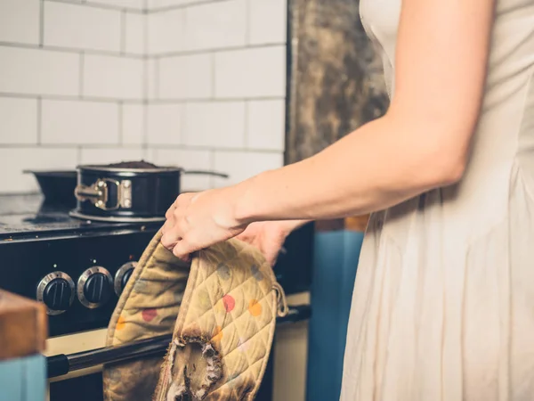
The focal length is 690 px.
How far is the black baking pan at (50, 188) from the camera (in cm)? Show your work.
Edge pixels: (23, 172), (77, 172)
Real span: about 10.9 cm
Span in the image = 77 - 23 = 54 px
Distance from the camera = focal length * real span / span in the image = 690 * 10.9 / 54 = 139.3 cm
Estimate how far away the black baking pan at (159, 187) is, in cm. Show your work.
Edge pixels: (76, 176), (228, 176)
Real span: about 25.5 cm
Span in the image = 228 - 76 = 152 px
Distance from the camera = focal length * real span / span in the image = 690 * 25.5 / 152 = 115.8 cm
